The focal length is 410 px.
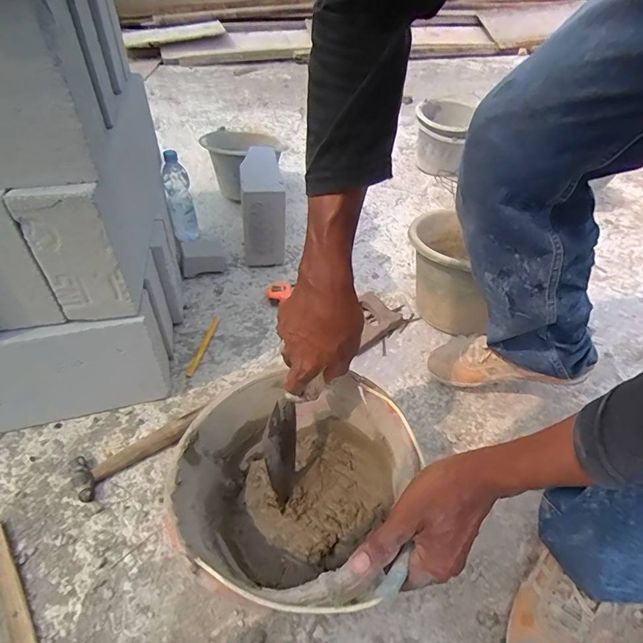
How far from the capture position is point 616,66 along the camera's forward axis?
0.346 meters

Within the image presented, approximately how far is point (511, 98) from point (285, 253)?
0.753 m

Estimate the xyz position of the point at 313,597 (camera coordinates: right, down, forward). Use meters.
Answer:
(-0.007, 0.239, 0.357)

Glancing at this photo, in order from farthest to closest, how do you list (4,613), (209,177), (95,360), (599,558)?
1. (209,177)
2. (95,360)
3. (4,613)
4. (599,558)

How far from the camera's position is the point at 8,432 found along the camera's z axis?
0.676 metres

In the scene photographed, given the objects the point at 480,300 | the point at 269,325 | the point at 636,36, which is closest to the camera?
the point at 636,36

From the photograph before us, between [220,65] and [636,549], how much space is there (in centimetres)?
286.3

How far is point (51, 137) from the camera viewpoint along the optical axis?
0.453 m

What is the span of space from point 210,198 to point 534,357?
40.81 inches

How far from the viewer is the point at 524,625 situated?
0.496 m

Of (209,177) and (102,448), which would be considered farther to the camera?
(209,177)

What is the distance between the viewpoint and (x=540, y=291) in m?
0.513

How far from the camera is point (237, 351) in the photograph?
850 millimetres

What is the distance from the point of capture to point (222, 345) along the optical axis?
0.862m

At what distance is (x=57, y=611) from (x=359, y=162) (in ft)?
2.093

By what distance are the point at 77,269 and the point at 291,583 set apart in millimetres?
477

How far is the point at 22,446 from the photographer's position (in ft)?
2.190

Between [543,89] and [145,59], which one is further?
[145,59]

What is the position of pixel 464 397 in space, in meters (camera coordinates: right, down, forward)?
(0.271, 0.143, 0.782)

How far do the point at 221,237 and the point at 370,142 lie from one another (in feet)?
2.790

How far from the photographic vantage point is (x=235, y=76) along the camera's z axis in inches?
91.61

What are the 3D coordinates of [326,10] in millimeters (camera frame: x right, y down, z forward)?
(4, -233, 309)
